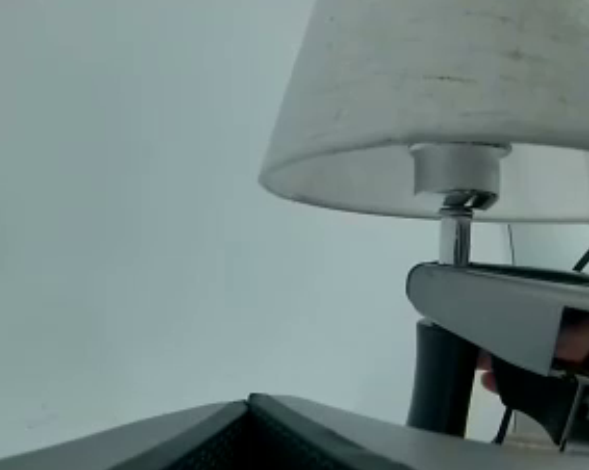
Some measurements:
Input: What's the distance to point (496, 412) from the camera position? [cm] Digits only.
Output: 165.4
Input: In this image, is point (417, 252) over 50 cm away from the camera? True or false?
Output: True.
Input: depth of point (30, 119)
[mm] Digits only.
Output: 408
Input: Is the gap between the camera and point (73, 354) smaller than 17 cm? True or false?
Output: False.
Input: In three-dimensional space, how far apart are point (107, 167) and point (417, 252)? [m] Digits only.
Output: 1.030
